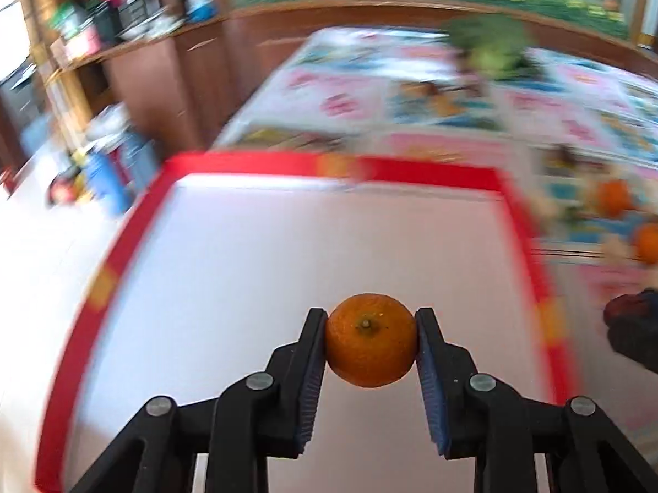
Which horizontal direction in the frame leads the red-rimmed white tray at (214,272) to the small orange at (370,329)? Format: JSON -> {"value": "right"}
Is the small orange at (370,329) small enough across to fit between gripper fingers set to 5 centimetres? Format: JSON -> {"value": true}
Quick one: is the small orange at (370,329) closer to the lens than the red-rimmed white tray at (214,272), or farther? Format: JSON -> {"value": "closer"}
